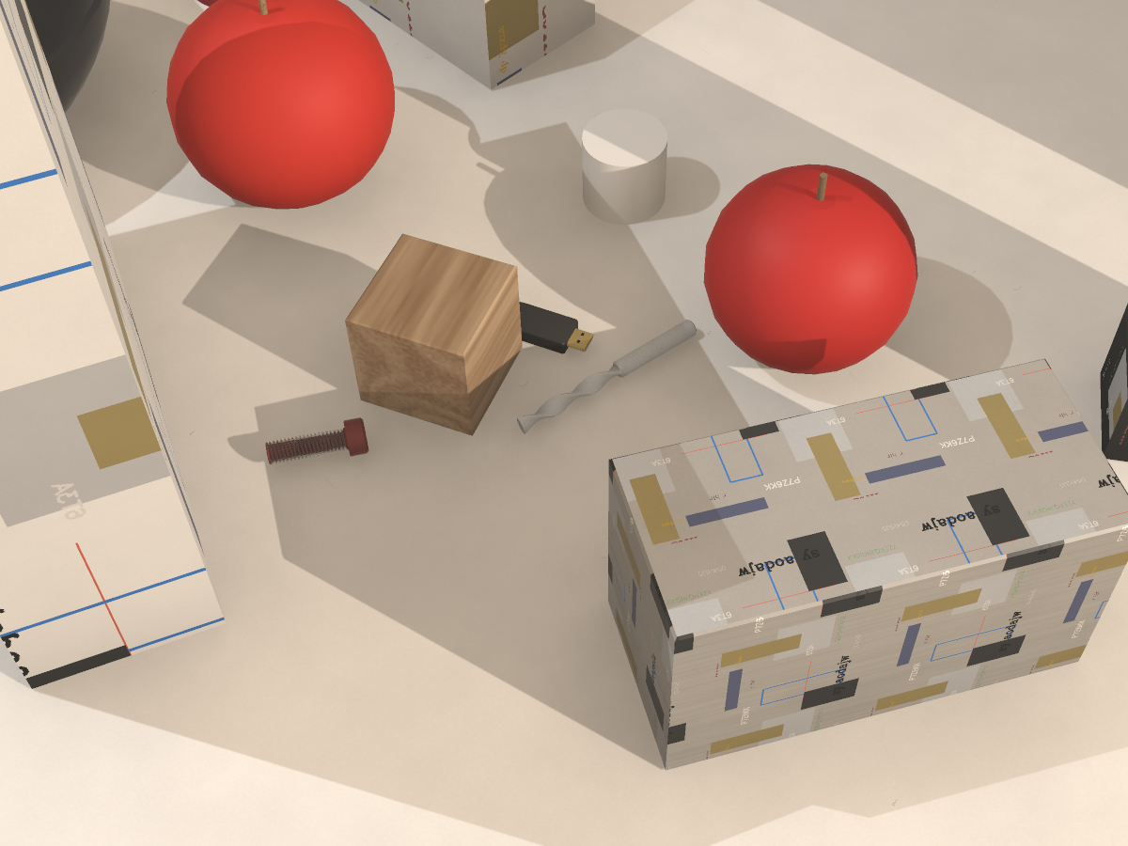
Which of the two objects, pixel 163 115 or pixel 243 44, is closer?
pixel 243 44

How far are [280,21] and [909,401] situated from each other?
0.27m

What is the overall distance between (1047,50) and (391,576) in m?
0.36

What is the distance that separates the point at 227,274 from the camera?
57.9 cm

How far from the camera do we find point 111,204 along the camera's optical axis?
603 mm

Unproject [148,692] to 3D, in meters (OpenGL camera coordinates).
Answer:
(-0.127, -0.082, -0.471)

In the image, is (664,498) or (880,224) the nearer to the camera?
(664,498)

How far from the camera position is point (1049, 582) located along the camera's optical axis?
42.3 cm

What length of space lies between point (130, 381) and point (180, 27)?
1.077 feet

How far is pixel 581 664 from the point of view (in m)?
0.47

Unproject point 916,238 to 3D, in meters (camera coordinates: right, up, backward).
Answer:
(0.133, 0.070, -0.583)

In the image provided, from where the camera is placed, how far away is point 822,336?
0.50 m

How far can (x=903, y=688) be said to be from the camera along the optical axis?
0.45 meters

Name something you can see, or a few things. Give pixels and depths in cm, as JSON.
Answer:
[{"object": "bolt", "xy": [322, 443], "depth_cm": 51.7}, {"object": "box", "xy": [860, 558], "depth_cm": 40.5}]

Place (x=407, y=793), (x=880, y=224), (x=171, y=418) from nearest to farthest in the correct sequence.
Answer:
1. (x=407, y=793)
2. (x=880, y=224)
3. (x=171, y=418)

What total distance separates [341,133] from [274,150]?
0.03 meters

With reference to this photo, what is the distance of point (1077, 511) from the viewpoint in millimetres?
413

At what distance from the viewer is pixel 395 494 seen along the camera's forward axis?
0.52m
